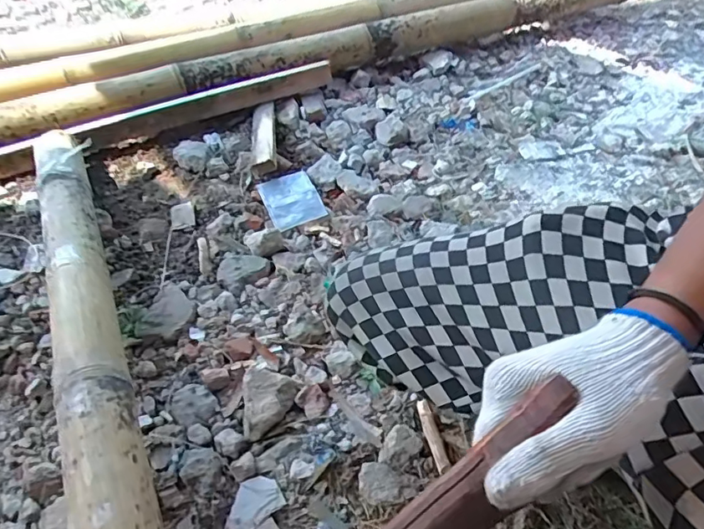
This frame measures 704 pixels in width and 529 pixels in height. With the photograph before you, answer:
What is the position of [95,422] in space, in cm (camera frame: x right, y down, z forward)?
(-26.9, 16.5, 53.6)

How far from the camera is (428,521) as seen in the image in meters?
0.290

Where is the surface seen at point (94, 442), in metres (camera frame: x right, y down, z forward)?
(-0.262, 0.181, 0.521)

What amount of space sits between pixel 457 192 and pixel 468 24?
62.0cm

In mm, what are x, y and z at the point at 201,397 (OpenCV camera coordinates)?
(-213, 187, 721)

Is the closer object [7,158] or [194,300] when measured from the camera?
[194,300]

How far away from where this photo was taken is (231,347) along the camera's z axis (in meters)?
0.774

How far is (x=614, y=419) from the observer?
0.877ft

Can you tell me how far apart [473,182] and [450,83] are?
0.382m

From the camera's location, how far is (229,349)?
772 millimetres

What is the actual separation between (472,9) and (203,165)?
2.808 feet

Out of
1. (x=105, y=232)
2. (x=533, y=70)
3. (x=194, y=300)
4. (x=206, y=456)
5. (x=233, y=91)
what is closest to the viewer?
(x=206, y=456)

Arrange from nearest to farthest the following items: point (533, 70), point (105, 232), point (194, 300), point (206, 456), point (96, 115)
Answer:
point (206, 456), point (194, 300), point (105, 232), point (96, 115), point (533, 70)

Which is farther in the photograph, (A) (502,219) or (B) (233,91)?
(B) (233,91)

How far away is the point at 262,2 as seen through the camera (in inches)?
67.29

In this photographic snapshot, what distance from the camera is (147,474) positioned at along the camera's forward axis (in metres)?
0.522

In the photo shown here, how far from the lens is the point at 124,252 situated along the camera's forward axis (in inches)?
35.40

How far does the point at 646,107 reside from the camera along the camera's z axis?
1.188m

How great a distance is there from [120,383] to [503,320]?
1.423 feet

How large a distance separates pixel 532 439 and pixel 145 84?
3.441ft

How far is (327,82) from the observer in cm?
122.9

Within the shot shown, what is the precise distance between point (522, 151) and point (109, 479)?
3.104 ft

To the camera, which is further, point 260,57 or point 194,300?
point 260,57
